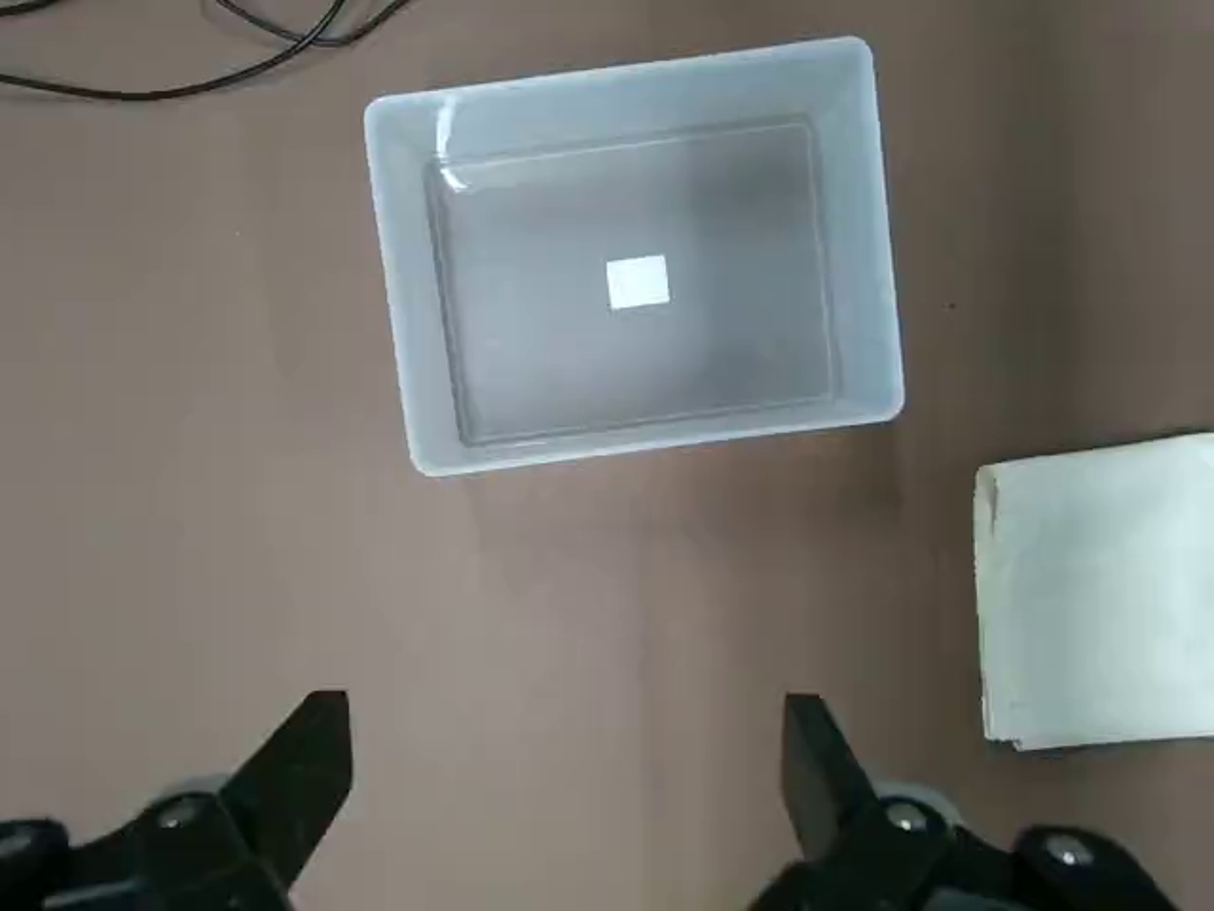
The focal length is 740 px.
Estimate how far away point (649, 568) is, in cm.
58.6
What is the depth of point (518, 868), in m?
0.605
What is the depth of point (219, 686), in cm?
59.6
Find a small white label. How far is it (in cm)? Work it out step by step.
Location: (638, 283)
Edge pixels: (609, 285), (666, 278)
Size in the image = √((666 - 609)² + (285 - 278)²) = 57 px
Actual size ≈ 4.4 cm
Depth = focal length × actual size / size in the image = 740 × 4.4 / 57 = 57.1 cm
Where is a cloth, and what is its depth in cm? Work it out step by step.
Location: (1093, 541)
Edge pixels: (1091, 452), (1107, 740)
Size in the image = √((1107 - 1091)² + (740 - 452)²) = 288 px
Actual size ≈ 22.9 cm
Depth = focal length × actual size / size in the image = 740 × 22.9 / 288 = 58.8 cm
